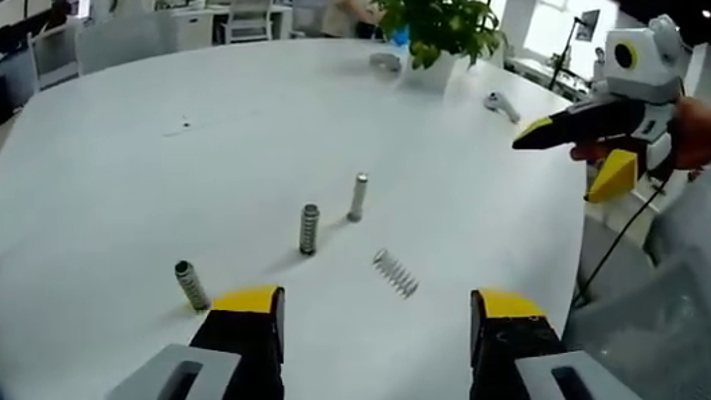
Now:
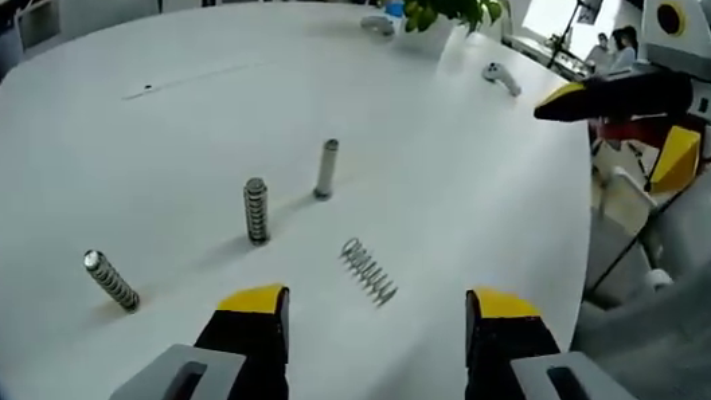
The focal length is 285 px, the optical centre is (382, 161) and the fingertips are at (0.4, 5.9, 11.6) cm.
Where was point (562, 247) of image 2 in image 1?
[555, 252]
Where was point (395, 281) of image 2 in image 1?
[417, 278]
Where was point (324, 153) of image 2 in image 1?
[356, 185]
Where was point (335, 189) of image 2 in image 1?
[364, 213]
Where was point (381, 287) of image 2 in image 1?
[406, 283]
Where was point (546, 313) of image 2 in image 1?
[548, 312]
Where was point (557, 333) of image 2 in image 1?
[558, 331]
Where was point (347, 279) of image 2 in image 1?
[379, 281]
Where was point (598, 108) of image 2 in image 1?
[568, 135]
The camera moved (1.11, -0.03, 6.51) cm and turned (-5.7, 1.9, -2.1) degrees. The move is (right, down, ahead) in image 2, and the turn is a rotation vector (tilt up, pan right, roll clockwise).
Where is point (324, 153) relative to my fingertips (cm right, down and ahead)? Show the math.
Same point in image 1: (356, 185)
Lens distortion: too large to triangulate
Depth by eye ≈ 21.9 cm
Right of the camera = (x - centre x) × depth / focal length = (324 - 382) × 21.9 / 285 = -4.5 cm
Down from the camera = (y - centre y) × depth / focal length = (153 - 161) × 21.9 / 285 = -0.6 cm
Offset = (right, down, depth) - fingertips = (-4.5, -0.6, 21.9) - (0.4, 5.9, 11.6) = (-4.9, -6.5, 10.3) cm
Between the fingers? no
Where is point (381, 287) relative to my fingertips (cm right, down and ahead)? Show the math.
Same point in image 1: (406, 283)
Lens distortion: too large to triangulate
Depth by eye ≈ 19.5 cm
Right of the camera ≈ 0.0 cm
Down from the camera ≈ 9.3 cm
Offset = (right, down, depth) - fingertips = (0.0, 9.3, 19.5) - (0.4, 5.9, 11.6) = (-0.4, 3.4, 7.9) cm
Between the fingers? no
